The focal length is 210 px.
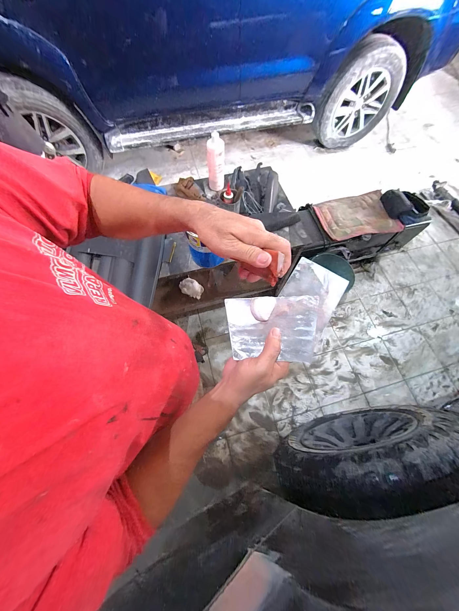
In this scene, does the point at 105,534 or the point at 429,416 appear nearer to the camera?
the point at 105,534

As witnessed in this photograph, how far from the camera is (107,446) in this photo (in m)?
0.207

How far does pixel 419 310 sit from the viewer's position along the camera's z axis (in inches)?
74.03

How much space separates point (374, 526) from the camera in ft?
1.457

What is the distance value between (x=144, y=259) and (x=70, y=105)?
1.740 meters

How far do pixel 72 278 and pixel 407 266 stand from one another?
2.721 metres

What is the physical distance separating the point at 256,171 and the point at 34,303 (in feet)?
4.577

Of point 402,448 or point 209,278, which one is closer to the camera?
point 402,448

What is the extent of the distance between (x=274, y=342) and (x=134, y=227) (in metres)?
0.289

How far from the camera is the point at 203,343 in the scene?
1.508 m

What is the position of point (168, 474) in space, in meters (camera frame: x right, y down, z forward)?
(-0.084, 0.232, 0.286)

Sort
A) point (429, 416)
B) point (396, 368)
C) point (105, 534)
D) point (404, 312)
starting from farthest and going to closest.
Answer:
point (404, 312) → point (396, 368) → point (429, 416) → point (105, 534)

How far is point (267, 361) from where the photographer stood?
28.7 cm

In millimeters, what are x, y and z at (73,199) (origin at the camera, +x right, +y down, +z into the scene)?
(-214, -147, 287)

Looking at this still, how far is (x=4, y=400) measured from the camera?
14.4 centimetres

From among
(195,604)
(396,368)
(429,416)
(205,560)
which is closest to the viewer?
(195,604)

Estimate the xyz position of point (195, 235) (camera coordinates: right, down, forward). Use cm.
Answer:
(-12.9, -26.3, 78.8)

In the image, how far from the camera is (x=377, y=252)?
1752 mm

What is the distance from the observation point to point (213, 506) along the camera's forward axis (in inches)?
47.78

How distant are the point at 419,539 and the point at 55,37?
9.743 feet

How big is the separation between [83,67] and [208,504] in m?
3.154

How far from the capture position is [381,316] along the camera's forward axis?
1757 millimetres
